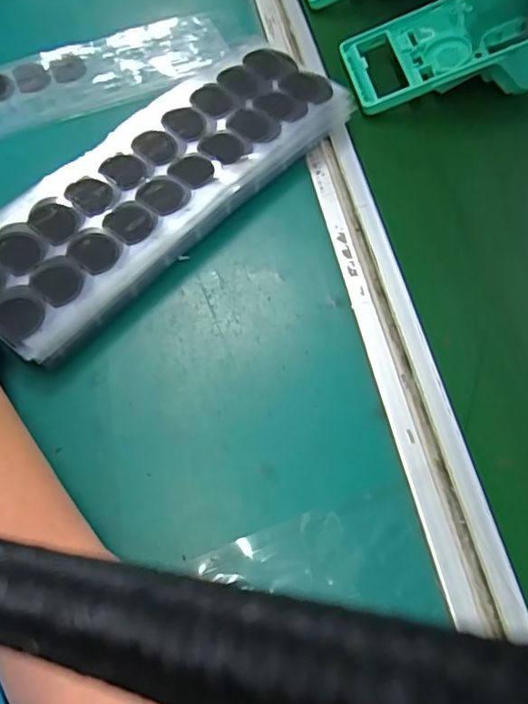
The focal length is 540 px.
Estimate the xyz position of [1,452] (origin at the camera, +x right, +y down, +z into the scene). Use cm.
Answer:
(-11.2, 4.3, 23.2)

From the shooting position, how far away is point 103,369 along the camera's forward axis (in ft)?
1.047

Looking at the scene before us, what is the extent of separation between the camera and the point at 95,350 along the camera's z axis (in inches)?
12.77

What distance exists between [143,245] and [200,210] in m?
0.043

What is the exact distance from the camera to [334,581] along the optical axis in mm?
255

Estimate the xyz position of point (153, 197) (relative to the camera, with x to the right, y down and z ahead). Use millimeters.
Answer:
(-69, -97, 353)

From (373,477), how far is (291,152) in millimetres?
236

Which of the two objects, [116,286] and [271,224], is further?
[271,224]

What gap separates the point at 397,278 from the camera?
1.143 feet

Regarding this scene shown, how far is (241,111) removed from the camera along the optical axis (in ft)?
1.274

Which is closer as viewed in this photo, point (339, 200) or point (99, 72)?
point (339, 200)

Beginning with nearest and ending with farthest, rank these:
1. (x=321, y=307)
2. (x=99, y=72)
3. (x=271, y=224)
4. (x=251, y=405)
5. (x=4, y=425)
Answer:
(x=4, y=425) → (x=251, y=405) → (x=321, y=307) → (x=271, y=224) → (x=99, y=72)

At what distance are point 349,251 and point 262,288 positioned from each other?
0.066 metres

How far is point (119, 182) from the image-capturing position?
359 mm

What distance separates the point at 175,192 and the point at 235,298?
0.255 ft

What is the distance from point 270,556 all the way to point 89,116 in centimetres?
35.1

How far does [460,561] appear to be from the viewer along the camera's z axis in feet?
0.843

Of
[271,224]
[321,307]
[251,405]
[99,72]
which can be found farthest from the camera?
[99,72]

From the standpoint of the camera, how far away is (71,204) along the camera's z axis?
0.347 metres

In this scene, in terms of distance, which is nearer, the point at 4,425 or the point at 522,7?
the point at 4,425

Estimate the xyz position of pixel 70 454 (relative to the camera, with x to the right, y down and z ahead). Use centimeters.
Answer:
(-10.5, 5.6, 29.3)

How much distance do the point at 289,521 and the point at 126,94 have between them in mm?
346

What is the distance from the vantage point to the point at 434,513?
0.270 meters
